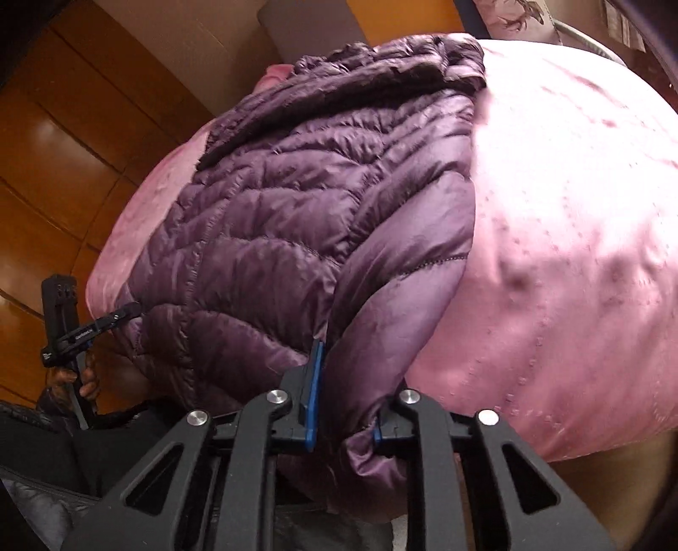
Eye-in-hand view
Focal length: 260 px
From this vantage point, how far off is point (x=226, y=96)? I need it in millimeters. ~1196 millimeters
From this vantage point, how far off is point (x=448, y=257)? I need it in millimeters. ~102 millimeters
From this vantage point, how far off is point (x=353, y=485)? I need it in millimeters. ~76 millimeters
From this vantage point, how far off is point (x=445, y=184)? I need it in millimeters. ~121 millimeters
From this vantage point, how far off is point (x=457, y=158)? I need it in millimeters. ~132 millimeters
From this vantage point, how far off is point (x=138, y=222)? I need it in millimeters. ~505 millimeters
